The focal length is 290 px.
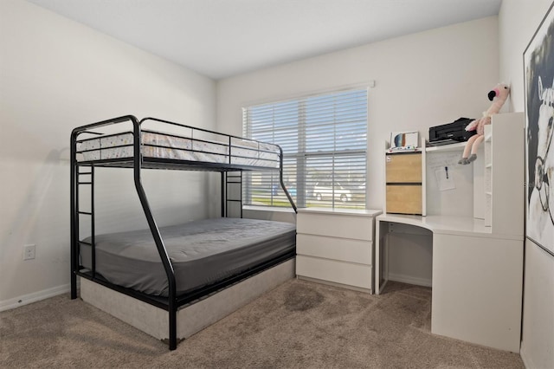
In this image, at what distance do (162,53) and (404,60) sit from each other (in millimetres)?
2619

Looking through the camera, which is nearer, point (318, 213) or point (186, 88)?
point (318, 213)

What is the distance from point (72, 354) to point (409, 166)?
2.81 m

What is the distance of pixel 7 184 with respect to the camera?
7.27 ft

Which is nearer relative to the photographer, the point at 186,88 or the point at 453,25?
the point at 453,25

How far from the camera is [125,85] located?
301 cm

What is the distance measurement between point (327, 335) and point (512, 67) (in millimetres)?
2198

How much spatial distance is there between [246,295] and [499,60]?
9.52ft

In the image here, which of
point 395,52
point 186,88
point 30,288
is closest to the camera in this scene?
point 30,288

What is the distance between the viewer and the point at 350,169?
3.20 metres

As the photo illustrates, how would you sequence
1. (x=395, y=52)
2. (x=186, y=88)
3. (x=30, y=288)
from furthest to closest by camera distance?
(x=186, y=88), (x=395, y=52), (x=30, y=288)

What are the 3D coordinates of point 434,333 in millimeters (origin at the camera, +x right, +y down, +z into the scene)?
(1025, 964, 1866)

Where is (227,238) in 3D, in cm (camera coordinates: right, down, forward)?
(-41, 45, 238)

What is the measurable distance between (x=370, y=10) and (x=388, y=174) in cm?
143

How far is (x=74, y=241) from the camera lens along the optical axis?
7.80ft

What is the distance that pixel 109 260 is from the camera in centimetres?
208

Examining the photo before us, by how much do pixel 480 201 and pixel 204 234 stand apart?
236 cm

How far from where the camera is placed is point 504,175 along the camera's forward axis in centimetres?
169

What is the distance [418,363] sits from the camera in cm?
157

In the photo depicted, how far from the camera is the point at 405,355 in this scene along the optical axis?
5.38 feet

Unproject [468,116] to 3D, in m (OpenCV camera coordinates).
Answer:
(1.73, -0.61, 2.59)

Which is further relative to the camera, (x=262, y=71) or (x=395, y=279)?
(x=262, y=71)

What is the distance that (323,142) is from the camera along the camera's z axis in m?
3.36
